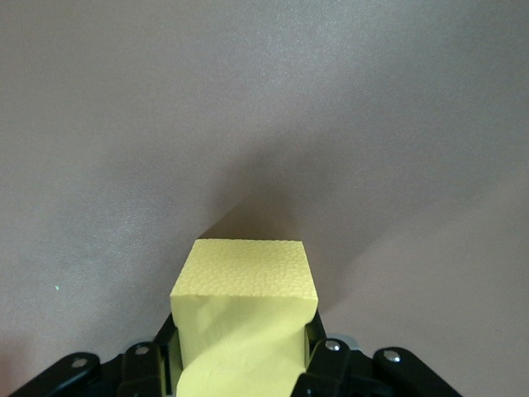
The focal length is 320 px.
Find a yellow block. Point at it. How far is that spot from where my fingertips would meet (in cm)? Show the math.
Where the fingertips would meet: at (245, 316), depth: about 16.4 cm
Yellow block: at (245, 298), depth: about 12.6 cm
Ahead = object depth - fingertip depth = 12.6 - 16.4 = -3.8 cm
Right of the fingertips: about 0.2 cm
Down from the fingertips: about -2.1 cm
Distance = sqrt(ahead^2 + right^2 + down^2) = sqrt((-3.8)^2 + 0.2^2 + (-2.1)^2) = 4.3 cm
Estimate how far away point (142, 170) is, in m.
0.17
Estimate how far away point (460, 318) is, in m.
0.20
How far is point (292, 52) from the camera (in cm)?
15.8
